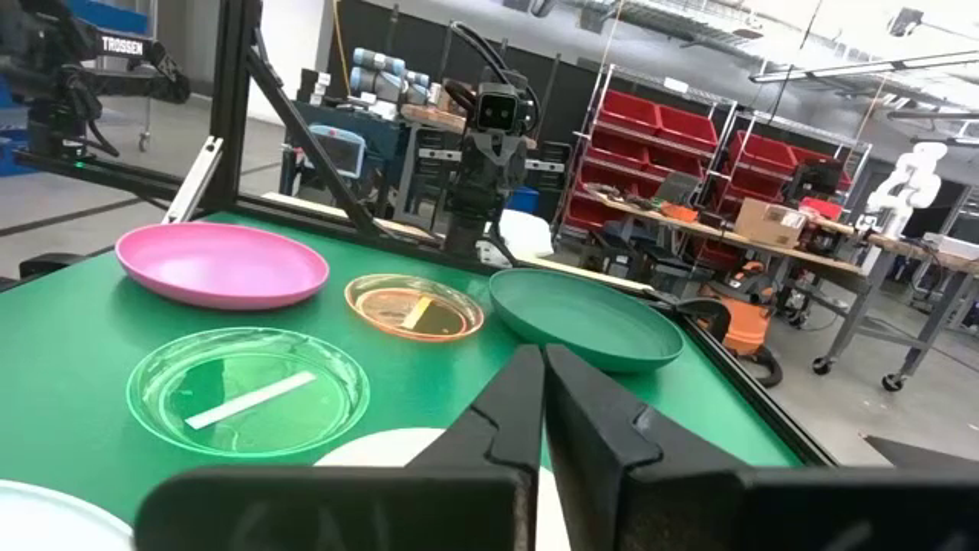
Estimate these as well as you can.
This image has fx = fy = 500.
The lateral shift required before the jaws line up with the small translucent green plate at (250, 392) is 185 millimetres left.
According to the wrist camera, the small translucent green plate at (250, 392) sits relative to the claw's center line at 146 millimetres down.
